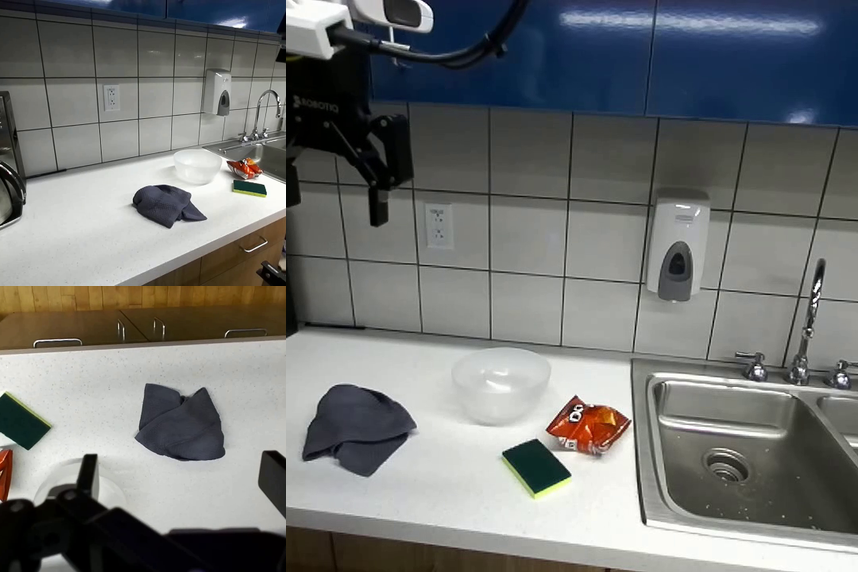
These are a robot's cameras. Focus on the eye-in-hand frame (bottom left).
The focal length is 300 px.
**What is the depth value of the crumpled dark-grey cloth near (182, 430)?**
About 62.0 centimetres.

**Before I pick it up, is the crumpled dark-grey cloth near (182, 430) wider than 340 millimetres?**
No.

